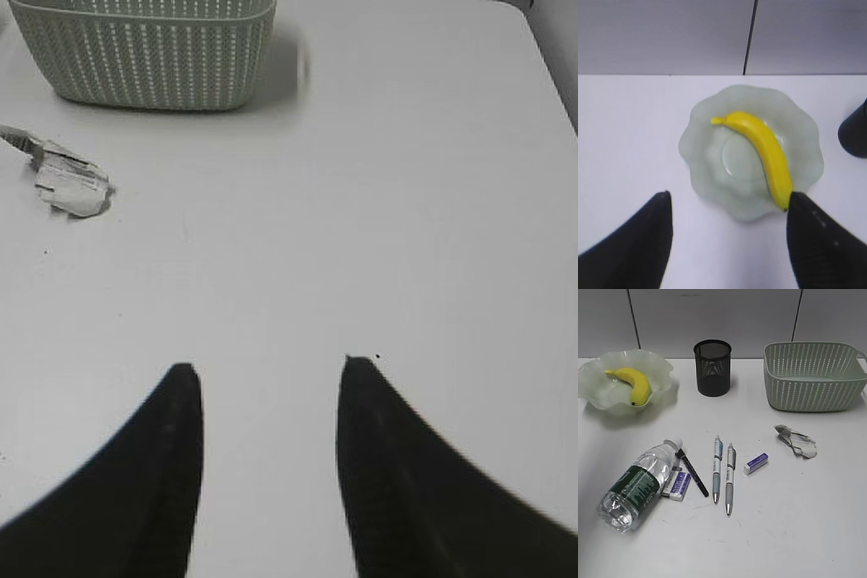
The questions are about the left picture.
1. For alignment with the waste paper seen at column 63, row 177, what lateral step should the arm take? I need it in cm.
15 cm to the left
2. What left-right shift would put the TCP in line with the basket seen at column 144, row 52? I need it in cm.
9 cm to the left
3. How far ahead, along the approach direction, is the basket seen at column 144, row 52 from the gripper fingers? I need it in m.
around 0.39 m
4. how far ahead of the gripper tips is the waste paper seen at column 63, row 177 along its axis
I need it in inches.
around 14 in
